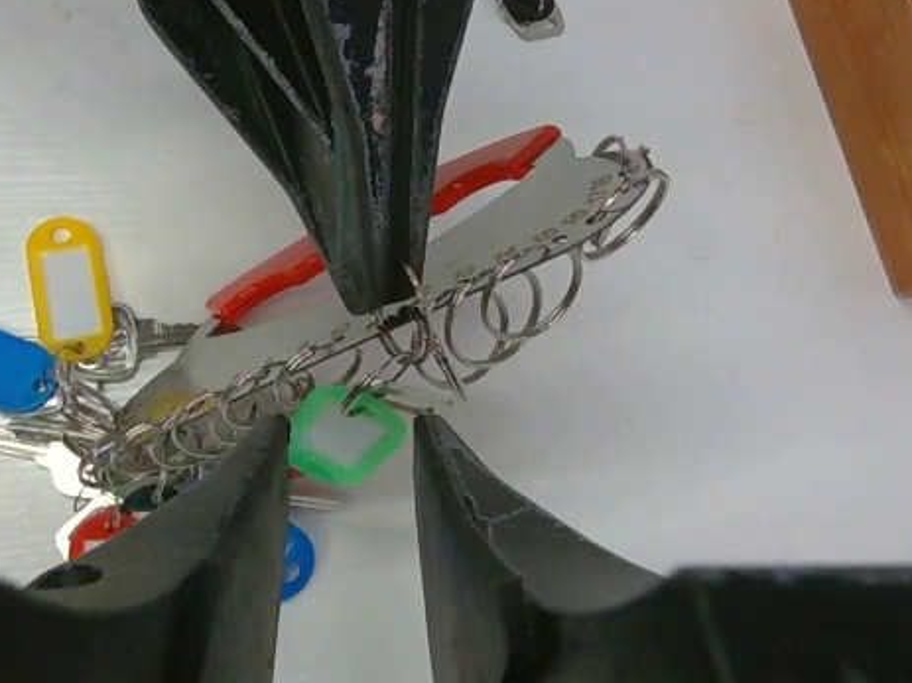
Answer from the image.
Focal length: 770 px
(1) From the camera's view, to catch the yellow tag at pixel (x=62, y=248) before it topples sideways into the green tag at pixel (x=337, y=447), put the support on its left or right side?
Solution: right
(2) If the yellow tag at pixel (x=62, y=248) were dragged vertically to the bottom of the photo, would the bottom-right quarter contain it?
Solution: no
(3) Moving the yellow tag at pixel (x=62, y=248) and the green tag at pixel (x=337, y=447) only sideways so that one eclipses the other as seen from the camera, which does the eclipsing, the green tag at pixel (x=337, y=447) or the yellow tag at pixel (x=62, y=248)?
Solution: the green tag
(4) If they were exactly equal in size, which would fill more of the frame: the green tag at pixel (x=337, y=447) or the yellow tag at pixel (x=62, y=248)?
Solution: the green tag
